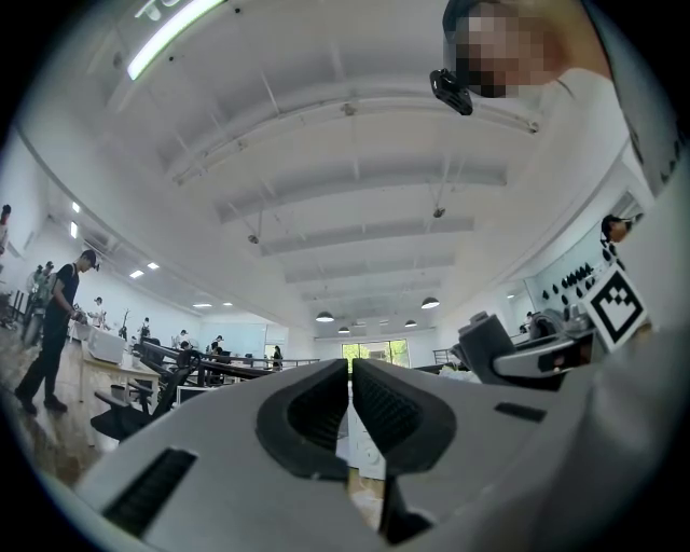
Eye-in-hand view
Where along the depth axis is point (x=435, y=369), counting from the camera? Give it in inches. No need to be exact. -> 30
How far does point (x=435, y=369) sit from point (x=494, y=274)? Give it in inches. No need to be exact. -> 216
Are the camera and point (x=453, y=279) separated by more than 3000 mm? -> Yes
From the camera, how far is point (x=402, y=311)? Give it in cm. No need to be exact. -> 693
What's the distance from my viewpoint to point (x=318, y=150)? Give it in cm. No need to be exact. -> 194
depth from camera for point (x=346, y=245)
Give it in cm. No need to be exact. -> 397
